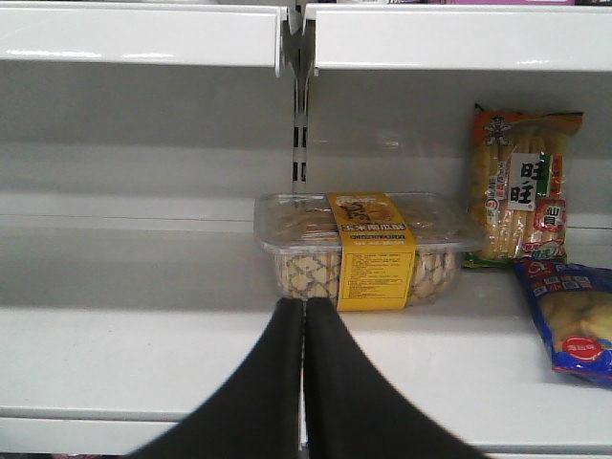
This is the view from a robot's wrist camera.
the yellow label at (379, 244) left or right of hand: right
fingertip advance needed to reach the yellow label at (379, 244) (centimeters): 31.7
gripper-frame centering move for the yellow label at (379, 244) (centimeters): right 7.4, down 12.0
